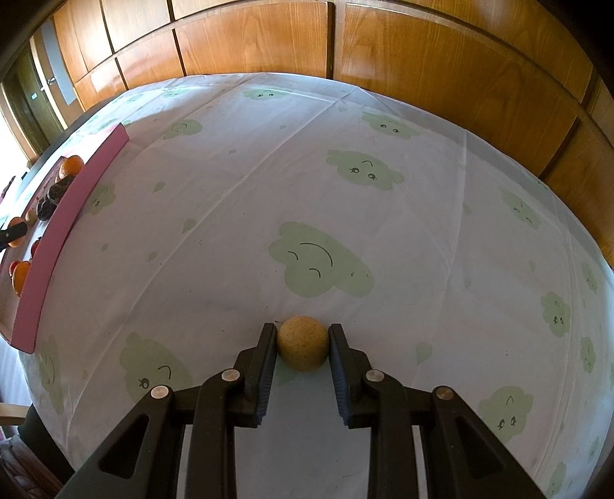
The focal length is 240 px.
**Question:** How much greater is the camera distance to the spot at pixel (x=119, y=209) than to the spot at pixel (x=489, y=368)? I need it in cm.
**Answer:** approx. 5.4 centimetres

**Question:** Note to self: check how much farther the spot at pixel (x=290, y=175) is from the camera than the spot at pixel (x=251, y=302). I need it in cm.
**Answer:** approx. 4.4 centimetres

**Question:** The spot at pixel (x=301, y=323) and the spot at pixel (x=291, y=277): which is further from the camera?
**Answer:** the spot at pixel (x=291, y=277)

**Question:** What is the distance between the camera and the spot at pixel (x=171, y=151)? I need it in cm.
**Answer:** approx. 19.7 centimetres

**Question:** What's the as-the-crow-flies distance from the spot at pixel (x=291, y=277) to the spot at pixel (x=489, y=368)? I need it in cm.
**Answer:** approx. 14.7 centimetres

